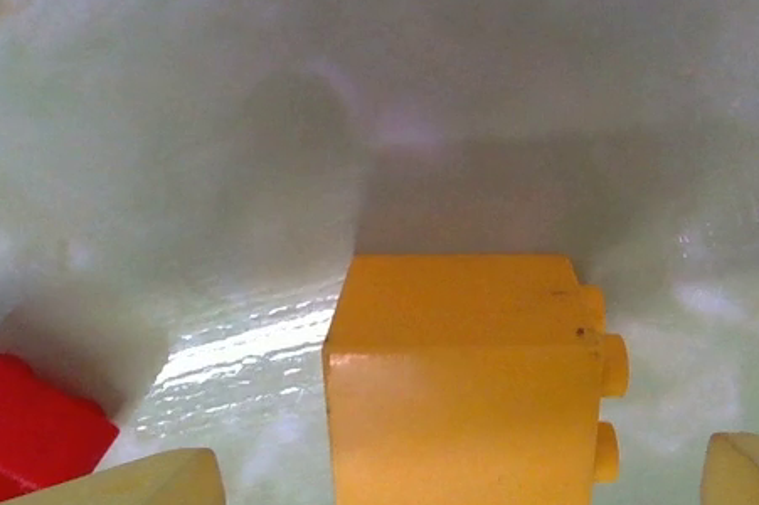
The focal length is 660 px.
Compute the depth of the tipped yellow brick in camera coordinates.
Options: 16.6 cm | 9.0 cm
9.0 cm
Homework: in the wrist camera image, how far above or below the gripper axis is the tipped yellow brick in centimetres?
1.2 cm up
